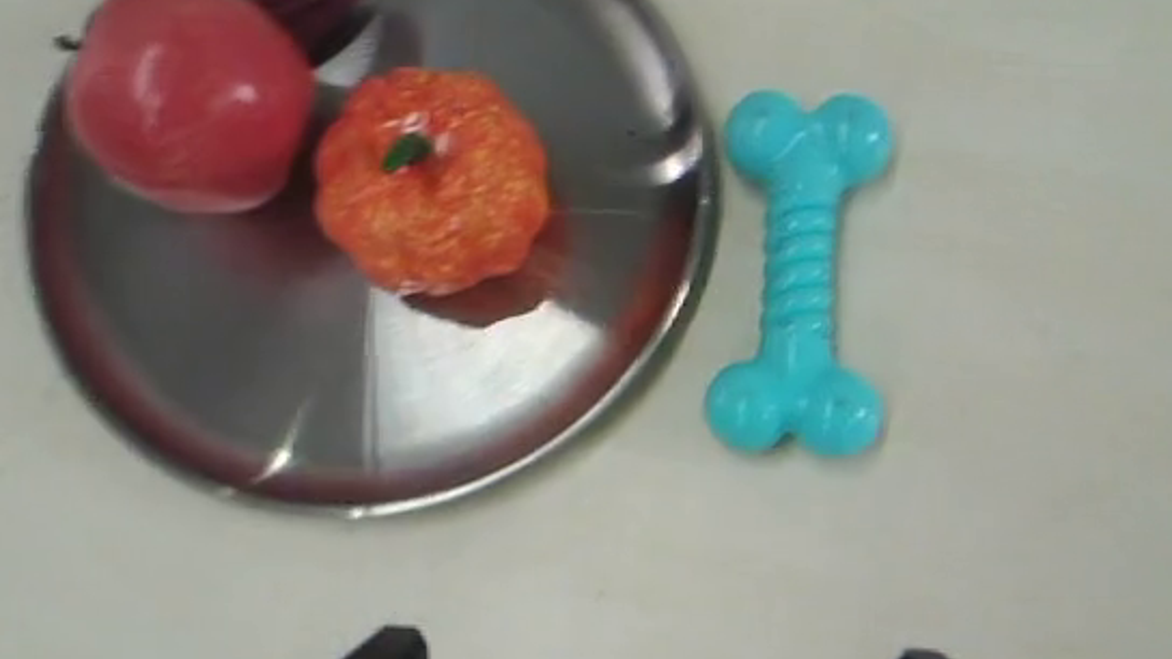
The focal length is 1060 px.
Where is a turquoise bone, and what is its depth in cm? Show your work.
Pixel: (800, 268)
Opposite edges: (793, 441), (810, 107)
Apparent size = sqrt((810 - 793)**2 + (441 - 107)**2) = 334 px
True size ~ 12.4 cm
Distance = focal length * true size / apparent size = 1060 * 12.4 / 334 = 39.4 cm
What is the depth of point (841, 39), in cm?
41.8
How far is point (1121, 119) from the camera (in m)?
0.40
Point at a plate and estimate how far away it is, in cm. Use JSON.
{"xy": [227, 410], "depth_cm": 39.9}
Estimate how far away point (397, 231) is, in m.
0.36
